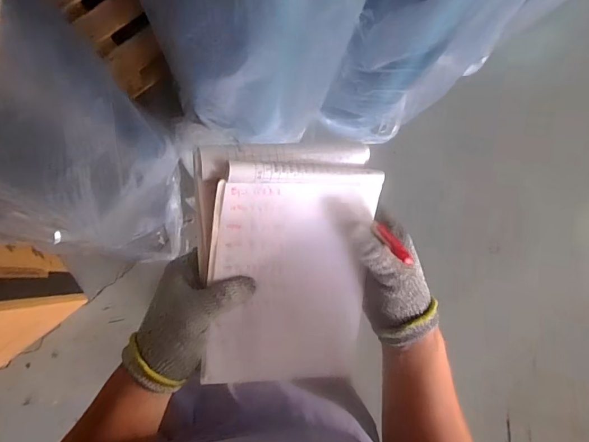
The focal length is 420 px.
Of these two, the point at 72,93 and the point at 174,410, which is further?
the point at 72,93

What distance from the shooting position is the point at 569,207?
62.81 inches

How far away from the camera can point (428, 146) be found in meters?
1.965

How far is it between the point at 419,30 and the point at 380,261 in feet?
2.776

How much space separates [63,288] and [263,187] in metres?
1.066

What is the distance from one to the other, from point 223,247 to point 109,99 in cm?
50.9

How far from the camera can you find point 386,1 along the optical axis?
0.883m

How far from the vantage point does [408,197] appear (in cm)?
210.1

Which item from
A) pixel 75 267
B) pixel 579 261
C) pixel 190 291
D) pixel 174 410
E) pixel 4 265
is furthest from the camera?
pixel 579 261

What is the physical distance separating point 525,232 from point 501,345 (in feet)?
1.471

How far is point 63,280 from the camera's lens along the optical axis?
116.3cm

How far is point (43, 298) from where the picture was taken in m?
1.095

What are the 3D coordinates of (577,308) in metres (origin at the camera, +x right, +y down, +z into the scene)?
(1.051, 0.324, 1.563)

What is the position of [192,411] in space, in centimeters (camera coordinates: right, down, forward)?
(-11.8, 22.0, 48.7)

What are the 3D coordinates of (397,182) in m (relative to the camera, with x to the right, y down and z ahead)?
(0.522, -0.198, 2.143)

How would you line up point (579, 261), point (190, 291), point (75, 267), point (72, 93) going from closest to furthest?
point (190, 291)
point (72, 93)
point (75, 267)
point (579, 261)

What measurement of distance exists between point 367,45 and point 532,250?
1.098 meters

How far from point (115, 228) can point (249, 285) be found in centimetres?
98.8

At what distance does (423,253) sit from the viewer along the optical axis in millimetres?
1674

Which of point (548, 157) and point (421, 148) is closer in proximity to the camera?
point (548, 157)

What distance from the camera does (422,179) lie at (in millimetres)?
2015

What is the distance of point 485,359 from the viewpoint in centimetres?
153.8

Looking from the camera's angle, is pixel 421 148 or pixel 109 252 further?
pixel 421 148
